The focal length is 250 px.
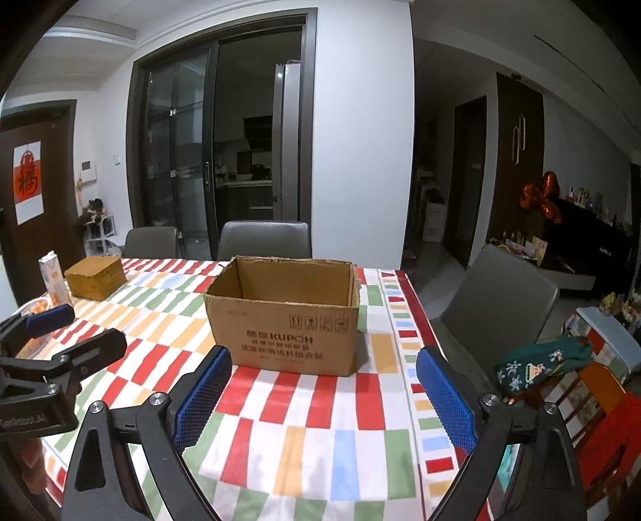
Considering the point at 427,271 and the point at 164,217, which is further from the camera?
the point at 427,271

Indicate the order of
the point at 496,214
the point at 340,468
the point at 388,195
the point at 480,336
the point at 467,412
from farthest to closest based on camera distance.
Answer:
the point at 496,214 → the point at 388,195 → the point at 480,336 → the point at 340,468 → the point at 467,412

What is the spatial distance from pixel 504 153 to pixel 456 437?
2.653 metres

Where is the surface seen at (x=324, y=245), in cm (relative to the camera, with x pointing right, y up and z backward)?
(0.4, 19.8, -156.3)

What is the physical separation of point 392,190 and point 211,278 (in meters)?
1.131

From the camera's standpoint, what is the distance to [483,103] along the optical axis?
1.803 meters

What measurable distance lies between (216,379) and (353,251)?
4.916ft

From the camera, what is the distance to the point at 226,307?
1.107 feet

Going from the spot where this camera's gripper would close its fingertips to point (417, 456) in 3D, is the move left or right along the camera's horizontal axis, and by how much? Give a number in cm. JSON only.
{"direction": "right", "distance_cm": 12.4}

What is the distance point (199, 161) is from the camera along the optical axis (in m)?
1.487

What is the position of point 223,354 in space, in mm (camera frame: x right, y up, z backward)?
(-47, -37, -106)

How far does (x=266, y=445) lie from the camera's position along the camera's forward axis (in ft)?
0.887

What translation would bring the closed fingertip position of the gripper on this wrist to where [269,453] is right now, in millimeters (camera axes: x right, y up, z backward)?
(-73, -197, -130)

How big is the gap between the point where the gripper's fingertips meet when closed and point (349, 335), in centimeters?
22.1

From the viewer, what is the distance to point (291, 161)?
1.502 m

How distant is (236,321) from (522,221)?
2780 millimetres

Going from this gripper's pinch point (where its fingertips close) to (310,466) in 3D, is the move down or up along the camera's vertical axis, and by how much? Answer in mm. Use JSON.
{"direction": "down", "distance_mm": 205}

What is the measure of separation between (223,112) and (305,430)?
4.049m

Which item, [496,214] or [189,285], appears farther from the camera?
[496,214]

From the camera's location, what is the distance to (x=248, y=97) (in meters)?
2.811

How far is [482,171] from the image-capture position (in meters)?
2.155

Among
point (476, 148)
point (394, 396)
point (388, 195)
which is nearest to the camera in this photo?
point (394, 396)

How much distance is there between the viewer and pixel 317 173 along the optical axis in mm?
1368

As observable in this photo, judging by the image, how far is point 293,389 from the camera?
36.6 centimetres

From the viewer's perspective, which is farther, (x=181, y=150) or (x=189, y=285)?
(x=181, y=150)

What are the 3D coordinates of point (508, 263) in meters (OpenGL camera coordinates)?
(0.582, 0.040, -0.621)

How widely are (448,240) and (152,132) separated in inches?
144.57
